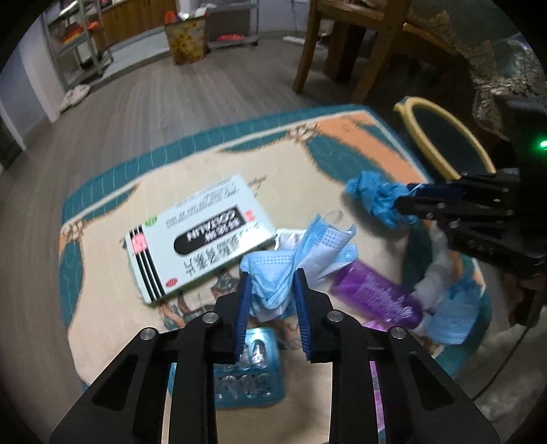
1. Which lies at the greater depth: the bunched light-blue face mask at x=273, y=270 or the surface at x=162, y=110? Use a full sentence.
Between the bunched light-blue face mask at x=273, y=270 and the surface at x=162, y=110, the more distant from the lens is the surface at x=162, y=110.
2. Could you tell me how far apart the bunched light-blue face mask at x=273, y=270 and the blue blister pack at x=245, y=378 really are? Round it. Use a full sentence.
The segment joining the bunched light-blue face mask at x=273, y=270 and the blue blister pack at x=245, y=378 has a length of 4 in.
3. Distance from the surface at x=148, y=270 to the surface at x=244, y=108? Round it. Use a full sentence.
distance from the surface at x=244, y=108 to the surface at x=148, y=270 is roughly 26 in
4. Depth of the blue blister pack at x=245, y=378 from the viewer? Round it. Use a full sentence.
The estimated depth of the blue blister pack at x=245, y=378 from the camera is 5 in.
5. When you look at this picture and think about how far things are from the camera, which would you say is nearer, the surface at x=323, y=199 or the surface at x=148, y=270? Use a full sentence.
The nearer to the camera, of the surface at x=323, y=199 and the surface at x=148, y=270, is the surface at x=148, y=270.
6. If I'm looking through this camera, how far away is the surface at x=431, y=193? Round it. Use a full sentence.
The range from the camera to the surface at x=431, y=193 is 6 in.
